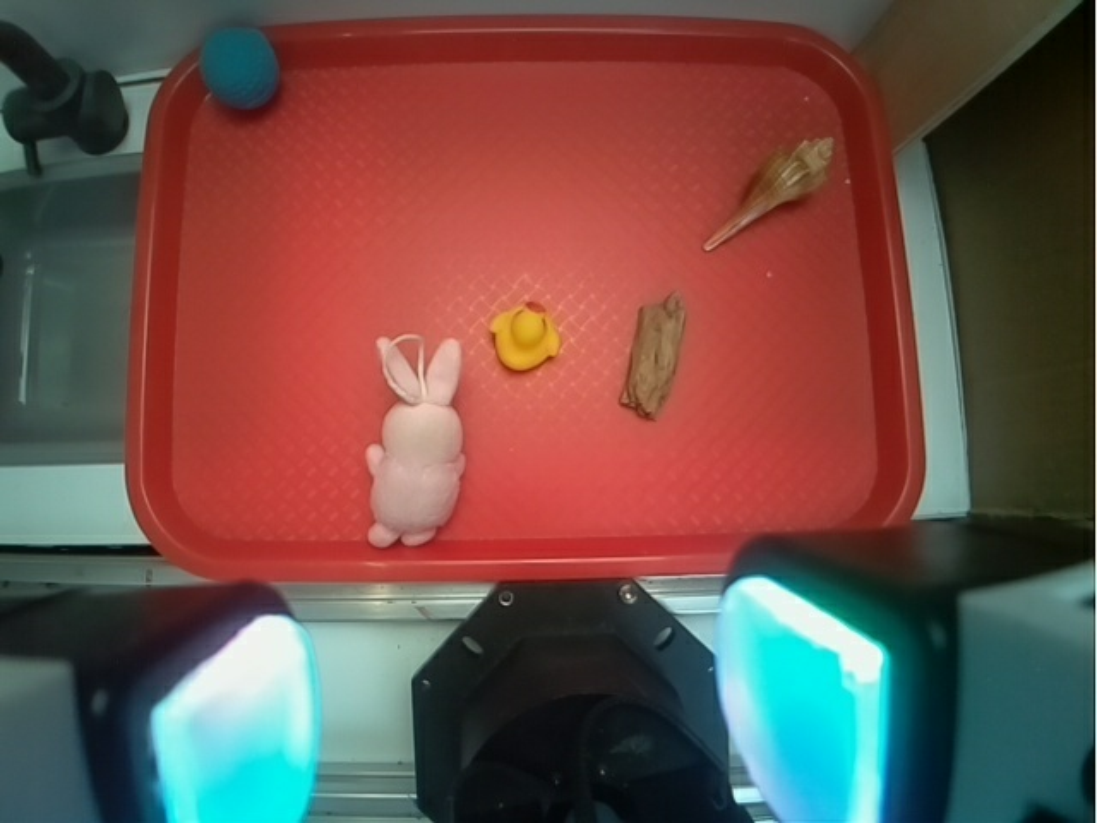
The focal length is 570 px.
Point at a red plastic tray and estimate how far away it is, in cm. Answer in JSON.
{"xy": [755, 498], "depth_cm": 28.8}
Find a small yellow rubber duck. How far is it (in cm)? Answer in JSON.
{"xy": [527, 335], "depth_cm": 27.6}
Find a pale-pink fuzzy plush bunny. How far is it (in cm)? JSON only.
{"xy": [415, 450], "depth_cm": 25.1}
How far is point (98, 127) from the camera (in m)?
0.283
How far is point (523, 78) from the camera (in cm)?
30.6
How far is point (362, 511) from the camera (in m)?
0.285
